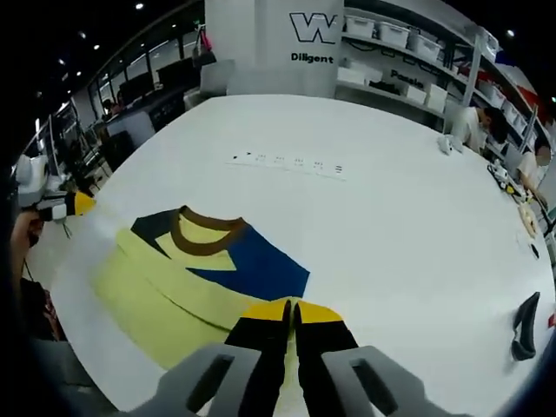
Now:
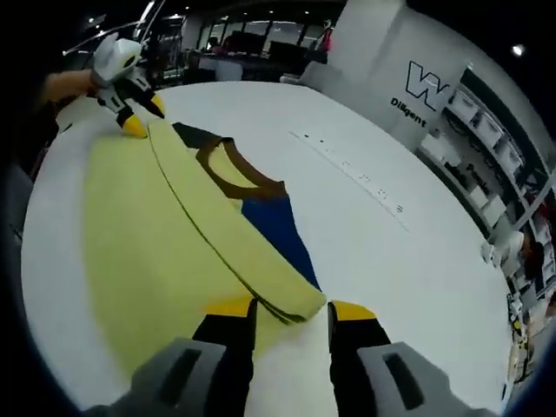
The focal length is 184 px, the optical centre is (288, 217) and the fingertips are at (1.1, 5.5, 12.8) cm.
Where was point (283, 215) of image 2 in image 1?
[256, 241]
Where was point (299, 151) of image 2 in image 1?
[237, 176]
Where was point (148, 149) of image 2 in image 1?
[133, 267]
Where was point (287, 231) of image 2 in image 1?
[265, 250]
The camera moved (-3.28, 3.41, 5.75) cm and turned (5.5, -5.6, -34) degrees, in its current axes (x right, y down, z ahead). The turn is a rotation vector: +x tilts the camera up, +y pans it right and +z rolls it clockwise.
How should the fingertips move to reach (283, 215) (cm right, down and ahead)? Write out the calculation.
Same point in image 1: (256, 241)
Lens distortion: small
Corrected for the turn = (256, 241) rotated by (-5.5, 5.6, 34) degrees = (260, 241)
Shift in y = 241 − 215 = 26 px
Pixels from centre = 241 − 217 = 24 px
Depth = (focal length × move down − pixels from centre × move ahead) / shift = (184 × 3.41 − 24 × 5.75) / 26 = (627.44 − 138) / 26 = 489.44 / 26 = 18.8 cm
Right of the camera = (x − centre x) × depth / focal length = (283 − 288) × 18.8 / 184 = -0.5 cm
Down from the camera = (y − centre y) × depth / focal length = (215 − 217) × 18.8 / 184 = -0.2 cm
Offset = (right, down, depth) − fingertips = (-0.5, -0.2, 18.8) − (1.1, 5.5, 12.8) = (-1.6, -5.7, 6.0) cm
Between the fingers? no
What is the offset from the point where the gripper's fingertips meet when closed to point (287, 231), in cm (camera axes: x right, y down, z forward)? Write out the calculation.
Same point in image 1: (265, 250)
Lens distortion: small
Corrected for the turn = (265, 250) rotated by (-5.5, 5.6, 34) degrees = (262, 253)
Shift in x = 262 − 287 = -25 px
Pixels from centre = 262 − 288 = -26 px
Depth = (focal length × move right − pixels from centre × move ahead) / shift = (184 × (-3.28) − (-26) × 5.75) / (-25) = (-603.52 − (-149.5)) / (-25) = -454.02 / (-25) = 18.2 cm
Right of the camera = (x − centre x) × depth / focal length = (287 − 288) × 18.2 / 184 = -0.1 cm
Down from the camera = (y − centre y) × depth / focal length = (231 − 217) × 18.2 / 184 = 1.4 cm
Offset = (right, down, depth) − fingertips = (-0.1, 1.4, 18.2) − (1.1, 5.5, 12.8) = (-1.2, -4.1, 5.4) cm
Between the fingers? no
